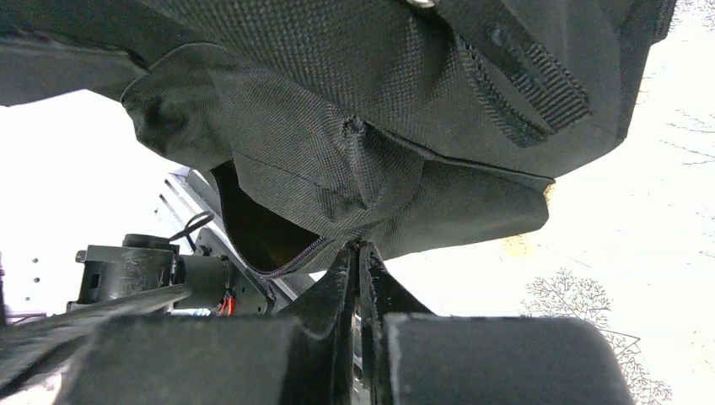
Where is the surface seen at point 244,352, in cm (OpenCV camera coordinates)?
(-1.0, 1.3, 3.1)

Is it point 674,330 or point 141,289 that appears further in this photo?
point 141,289

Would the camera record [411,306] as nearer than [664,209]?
Yes

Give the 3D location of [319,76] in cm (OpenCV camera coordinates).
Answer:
(-1.1, -3.5, 9.7)

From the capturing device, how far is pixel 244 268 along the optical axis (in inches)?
17.54

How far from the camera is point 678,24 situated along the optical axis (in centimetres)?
20.3

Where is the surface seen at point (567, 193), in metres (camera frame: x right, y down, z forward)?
(0.128, -0.008, 0.225)

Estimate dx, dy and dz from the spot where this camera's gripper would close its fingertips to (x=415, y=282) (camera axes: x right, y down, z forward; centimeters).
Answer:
(4.3, 4.1, 13.7)

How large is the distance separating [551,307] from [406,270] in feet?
0.35

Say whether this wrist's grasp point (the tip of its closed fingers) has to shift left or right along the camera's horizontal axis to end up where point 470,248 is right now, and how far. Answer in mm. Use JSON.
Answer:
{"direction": "right", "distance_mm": 79}

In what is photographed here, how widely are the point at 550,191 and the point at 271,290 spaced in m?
0.30

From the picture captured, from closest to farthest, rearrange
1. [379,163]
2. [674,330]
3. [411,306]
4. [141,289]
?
[411,306] < [379,163] < [674,330] < [141,289]

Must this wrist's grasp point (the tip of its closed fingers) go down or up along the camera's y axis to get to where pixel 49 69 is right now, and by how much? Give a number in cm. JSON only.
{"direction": "up", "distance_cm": 6.9}

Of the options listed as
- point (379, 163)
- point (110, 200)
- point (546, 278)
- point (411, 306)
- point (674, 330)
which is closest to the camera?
point (411, 306)

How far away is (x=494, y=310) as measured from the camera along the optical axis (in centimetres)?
24.2

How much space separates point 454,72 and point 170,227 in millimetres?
628

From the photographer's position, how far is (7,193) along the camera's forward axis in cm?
53.2

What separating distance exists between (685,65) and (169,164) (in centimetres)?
70.3

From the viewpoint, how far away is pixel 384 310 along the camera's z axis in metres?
0.08

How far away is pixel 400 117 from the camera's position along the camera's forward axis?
0.11 m

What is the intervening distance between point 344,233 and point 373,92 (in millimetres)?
60

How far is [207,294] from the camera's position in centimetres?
42.3

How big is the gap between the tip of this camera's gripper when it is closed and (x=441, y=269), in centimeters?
14.1

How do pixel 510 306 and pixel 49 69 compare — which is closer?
pixel 49 69

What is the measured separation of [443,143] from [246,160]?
9.4cm

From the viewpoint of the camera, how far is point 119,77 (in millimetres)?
145

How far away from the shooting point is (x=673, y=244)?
188 millimetres
